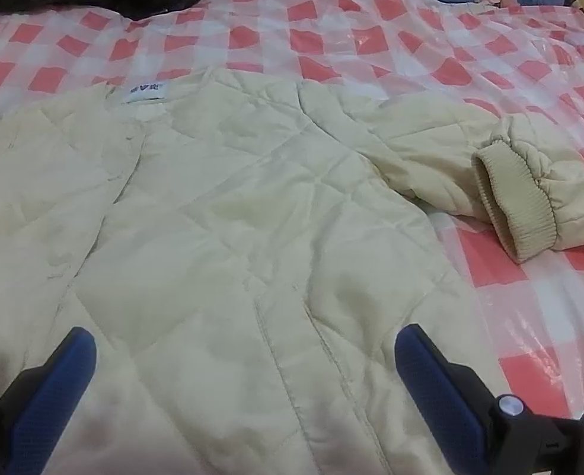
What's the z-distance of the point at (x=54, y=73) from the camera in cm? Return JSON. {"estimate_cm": 41.4}
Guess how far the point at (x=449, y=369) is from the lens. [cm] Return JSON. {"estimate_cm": 8.5}
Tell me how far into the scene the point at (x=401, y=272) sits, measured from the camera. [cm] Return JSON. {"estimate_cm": 20.3}
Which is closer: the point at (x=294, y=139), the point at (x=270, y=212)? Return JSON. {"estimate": "point at (x=270, y=212)"}
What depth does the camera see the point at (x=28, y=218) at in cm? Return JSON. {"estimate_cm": 21.8}
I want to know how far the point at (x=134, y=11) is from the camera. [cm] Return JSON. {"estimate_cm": 58.5}
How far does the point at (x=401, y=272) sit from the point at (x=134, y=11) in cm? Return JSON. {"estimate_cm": 71.7}
